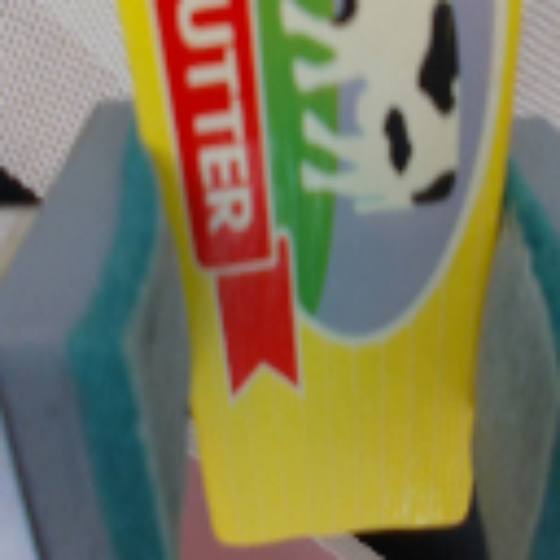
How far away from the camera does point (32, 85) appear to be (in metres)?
0.161
